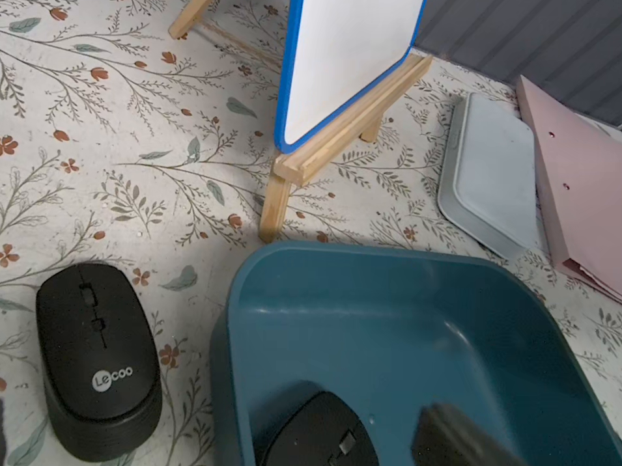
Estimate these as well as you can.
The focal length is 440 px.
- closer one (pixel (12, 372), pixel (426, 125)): pixel (12, 372)
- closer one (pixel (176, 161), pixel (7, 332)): pixel (7, 332)
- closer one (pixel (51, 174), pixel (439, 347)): pixel (51, 174)
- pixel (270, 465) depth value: 23.7 centimeters
